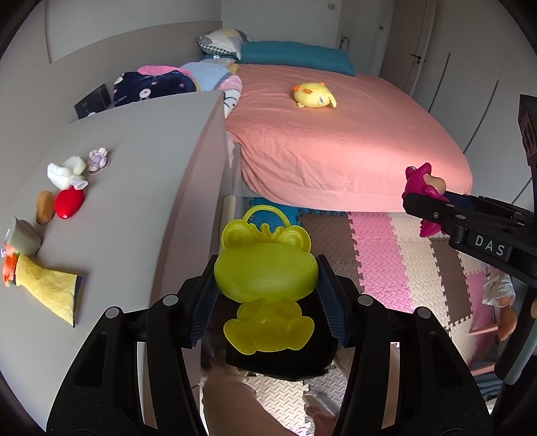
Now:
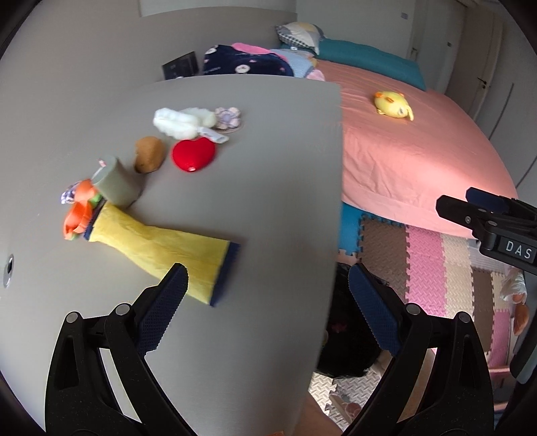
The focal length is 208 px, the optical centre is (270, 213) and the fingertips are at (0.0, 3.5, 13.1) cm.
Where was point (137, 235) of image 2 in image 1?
[33, 277]
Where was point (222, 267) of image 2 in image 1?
[74, 296]
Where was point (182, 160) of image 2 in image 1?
[59, 210]
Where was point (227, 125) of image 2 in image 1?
[97, 166]
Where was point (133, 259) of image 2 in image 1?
[34, 296]
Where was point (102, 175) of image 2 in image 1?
[10, 234]
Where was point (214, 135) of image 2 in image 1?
[77, 182]
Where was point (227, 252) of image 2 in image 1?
[75, 284]
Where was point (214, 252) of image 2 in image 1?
[70, 285]
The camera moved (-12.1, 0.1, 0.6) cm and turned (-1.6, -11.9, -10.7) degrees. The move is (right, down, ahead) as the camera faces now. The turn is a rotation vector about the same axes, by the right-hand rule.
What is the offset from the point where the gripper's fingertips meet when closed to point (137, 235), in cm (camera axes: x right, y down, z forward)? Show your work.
Same point in image 1: (33, 277)
Lens distortion: too large to triangulate
Depth ≈ 13.2 cm
Right of the camera ≈ -10.0 cm
Down from the camera ≈ 1.6 cm
From the fingertips = (right, down, depth) - fingertips = (-10.0, 1.6, 13.2) - (0.0, 3.5, 13.1) = (-10.0, -1.9, 0.1) cm
Between the fingers? no
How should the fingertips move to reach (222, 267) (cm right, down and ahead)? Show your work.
Same point in image 1: (74, 296)
Lens distortion: too large to triangulate
Depth ≈ 13.9 cm
Right of the camera ≈ -3.3 cm
Down from the camera ≈ 3.8 cm
From the fingertips = (right, down, depth) - fingertips = (-3.3, 3.8, 13.9) - (0.0, 3.5, 13.1) = (-3.3, 0.3, 0.8) cm
Between the fingers? maybe
